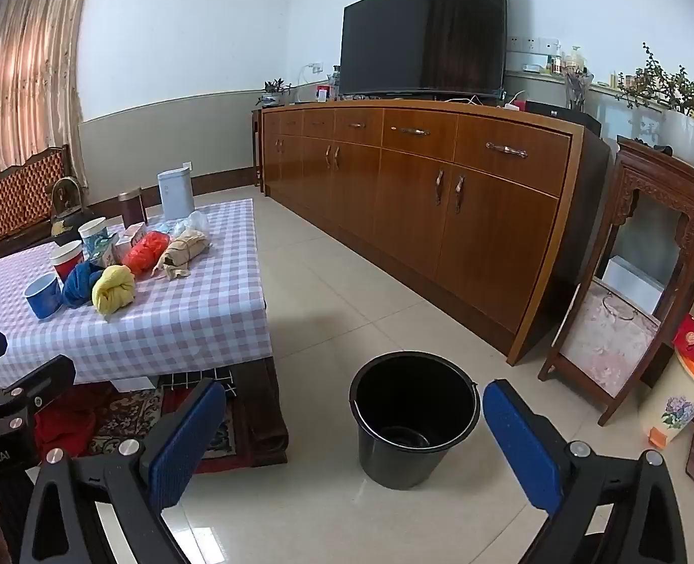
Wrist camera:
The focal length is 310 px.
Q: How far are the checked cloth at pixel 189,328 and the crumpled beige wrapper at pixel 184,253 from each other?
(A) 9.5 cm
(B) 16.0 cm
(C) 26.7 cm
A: B
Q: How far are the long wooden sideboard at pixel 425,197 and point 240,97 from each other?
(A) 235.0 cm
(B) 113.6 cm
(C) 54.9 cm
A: A
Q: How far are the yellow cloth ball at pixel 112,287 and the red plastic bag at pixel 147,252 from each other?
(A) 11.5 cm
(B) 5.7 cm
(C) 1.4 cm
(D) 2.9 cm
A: A
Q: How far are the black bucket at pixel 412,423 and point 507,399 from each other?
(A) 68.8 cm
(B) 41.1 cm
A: A
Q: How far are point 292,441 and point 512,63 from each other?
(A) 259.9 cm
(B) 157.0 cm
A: B
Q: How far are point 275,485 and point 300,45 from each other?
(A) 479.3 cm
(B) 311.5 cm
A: B
